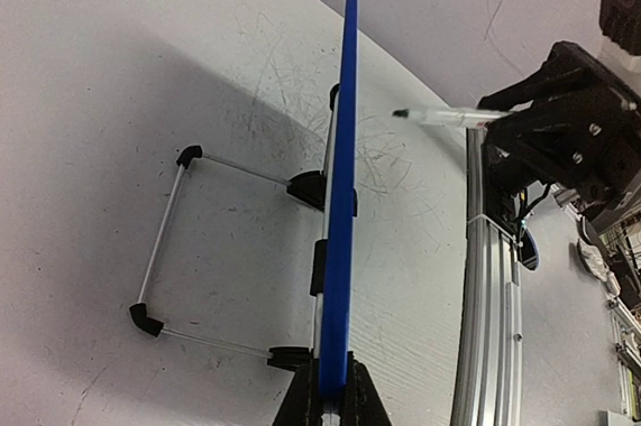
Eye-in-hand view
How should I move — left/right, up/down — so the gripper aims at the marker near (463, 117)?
Right 6.1 cm and up 4.0 cm.
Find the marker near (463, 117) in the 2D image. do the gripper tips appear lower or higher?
Lower.
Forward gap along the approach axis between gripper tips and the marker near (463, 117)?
11.0 cm.
